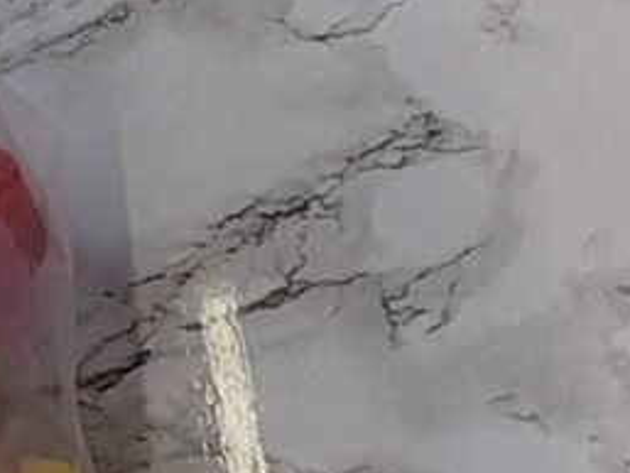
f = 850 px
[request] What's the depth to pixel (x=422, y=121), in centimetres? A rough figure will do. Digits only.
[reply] 22
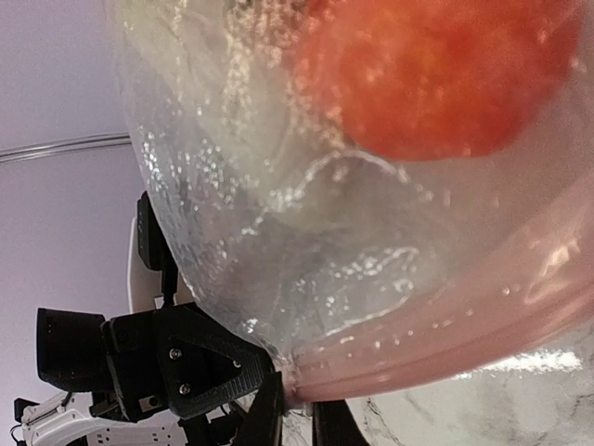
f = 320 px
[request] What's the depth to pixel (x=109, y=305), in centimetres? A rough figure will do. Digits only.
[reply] 73
